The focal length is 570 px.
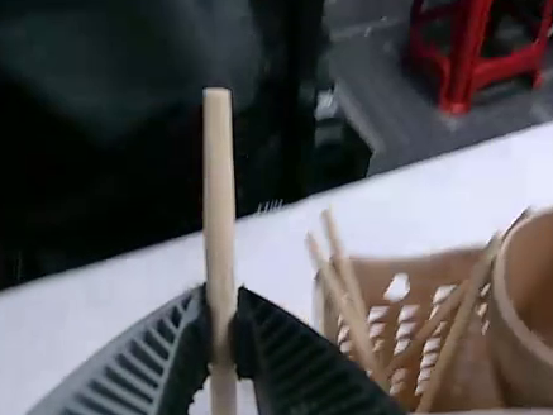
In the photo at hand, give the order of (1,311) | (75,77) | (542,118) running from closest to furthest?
(1,311) < (75,77) < (542,118)

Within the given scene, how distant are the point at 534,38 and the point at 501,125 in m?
0.286

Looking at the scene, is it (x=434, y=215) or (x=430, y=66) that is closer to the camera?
(x=434, y=215)

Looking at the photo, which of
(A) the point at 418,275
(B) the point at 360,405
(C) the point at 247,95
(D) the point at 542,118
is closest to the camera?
(B) the point at 360,405

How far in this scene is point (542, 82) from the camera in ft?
5.118

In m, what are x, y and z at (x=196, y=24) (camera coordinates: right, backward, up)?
(-0.081, -0.578, 0.187)

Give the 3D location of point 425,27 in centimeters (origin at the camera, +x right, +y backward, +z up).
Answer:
(43.3, -167.8, 52.4)

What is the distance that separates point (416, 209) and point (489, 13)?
4.135 ft

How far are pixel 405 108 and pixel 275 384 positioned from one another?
1518 millimetres

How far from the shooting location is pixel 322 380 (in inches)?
4.02

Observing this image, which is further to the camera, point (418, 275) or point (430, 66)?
point (430, 66)

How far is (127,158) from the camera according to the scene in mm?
669

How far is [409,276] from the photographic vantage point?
0.290m

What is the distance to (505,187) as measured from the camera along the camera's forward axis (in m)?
0.465

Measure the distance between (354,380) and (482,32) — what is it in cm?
149.2

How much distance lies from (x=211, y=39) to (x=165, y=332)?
20.75 inches

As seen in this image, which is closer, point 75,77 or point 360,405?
point 360,405

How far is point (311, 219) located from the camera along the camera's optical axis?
0.465 metres

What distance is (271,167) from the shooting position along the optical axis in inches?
31.57

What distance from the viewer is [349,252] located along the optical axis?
0.442 m

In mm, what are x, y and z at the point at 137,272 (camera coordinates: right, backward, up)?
(-110, -450, -52)

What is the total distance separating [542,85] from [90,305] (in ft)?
4.798

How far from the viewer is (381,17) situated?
180.0cm
